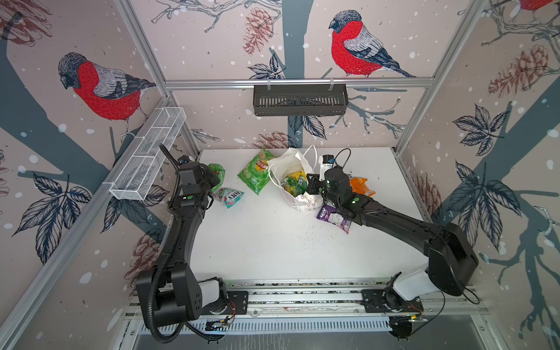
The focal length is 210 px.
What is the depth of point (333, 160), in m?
0.699
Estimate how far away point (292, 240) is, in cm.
89.2
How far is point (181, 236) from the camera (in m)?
0.482
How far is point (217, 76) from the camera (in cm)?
94.6
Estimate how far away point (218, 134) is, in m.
1.190
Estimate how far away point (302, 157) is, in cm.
83.2
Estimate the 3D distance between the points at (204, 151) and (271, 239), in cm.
66.8
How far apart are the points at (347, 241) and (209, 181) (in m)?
0.611
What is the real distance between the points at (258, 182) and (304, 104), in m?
0.448
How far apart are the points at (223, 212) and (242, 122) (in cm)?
47.7
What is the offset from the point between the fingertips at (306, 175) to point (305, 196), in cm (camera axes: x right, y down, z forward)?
-0.9, 7.8, -2.4
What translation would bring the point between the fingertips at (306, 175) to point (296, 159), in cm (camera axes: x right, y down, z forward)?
-4.0, -6.2, 4.3
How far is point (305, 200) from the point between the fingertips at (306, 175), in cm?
10.2
